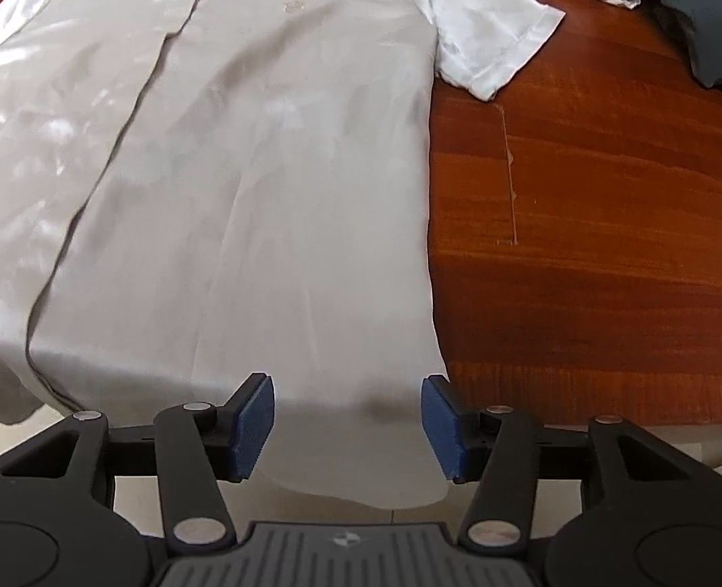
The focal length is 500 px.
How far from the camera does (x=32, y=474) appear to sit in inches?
2.52

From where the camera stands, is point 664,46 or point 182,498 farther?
point 664,46

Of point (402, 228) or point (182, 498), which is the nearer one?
point (182, 498)

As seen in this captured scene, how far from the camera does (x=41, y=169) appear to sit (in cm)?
29.2

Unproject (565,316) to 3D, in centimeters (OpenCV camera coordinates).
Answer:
(11.1, 1.4, 25.7)

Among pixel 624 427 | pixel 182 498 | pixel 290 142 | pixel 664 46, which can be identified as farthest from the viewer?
pixel 664 46

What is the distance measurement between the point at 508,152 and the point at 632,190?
0.091 metres

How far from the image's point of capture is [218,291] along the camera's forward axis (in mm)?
253

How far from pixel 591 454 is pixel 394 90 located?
0.281 m

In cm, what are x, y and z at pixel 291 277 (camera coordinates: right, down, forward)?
(-3.6, -0.8, 25.8)

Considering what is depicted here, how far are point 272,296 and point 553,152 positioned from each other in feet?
0.686

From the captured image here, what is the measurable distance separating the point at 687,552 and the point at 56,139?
39.5 cm

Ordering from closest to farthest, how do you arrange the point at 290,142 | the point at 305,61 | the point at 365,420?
the point at 365,420 < the point at 290,142 < the point at 305,61

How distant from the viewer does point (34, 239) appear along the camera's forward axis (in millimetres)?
262

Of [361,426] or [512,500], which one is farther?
[361,426]

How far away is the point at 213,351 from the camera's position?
0.238 metres

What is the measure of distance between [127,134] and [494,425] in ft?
1.019

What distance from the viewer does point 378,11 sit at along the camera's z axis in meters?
0.381

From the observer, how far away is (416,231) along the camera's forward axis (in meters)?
0.268

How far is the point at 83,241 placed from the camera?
0.262 metres

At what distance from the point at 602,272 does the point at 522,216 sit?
0.192 feet

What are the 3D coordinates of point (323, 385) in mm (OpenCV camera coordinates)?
(-17, 43, 233)

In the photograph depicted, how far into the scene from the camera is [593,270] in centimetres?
27.2
